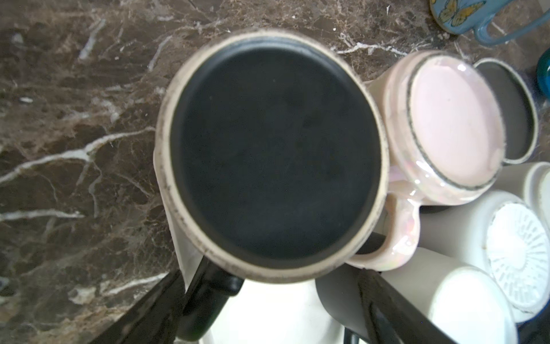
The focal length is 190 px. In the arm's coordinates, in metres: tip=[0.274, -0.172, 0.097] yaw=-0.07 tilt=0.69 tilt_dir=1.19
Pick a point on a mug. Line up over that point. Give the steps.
Mug: pixel (459, 16)
Where the gripper would land: (247, 249)
Gap right in the picture ≈ 0.291 m
Gap up in the picture ≈ 0.284 m
Picture right, in the arm's axes = (cos(yaw), sin(yaw)) = (cos(-0.07), sin(-0.07)) = (0.998, -0.070)
Picture up, in the arm's axes = (-sin(yaw), cos(yaw)) = (0.070, 0.998)
Move = gap right · picture right + gap up · picture up = 0.291 · (0.998, -0.070) + 0.284 · (0.070, 0.998) = (0.310, 0.263) m
Target = tip + move = (0.274, -0.172) + (0.310, 0.263) = (0.584, 0.091) m
Length of the move = √(0.310² + 0.263²) = 0.407 m
Lined up already (within 0.02 m)? 0.407 ≥ 0.02, so no
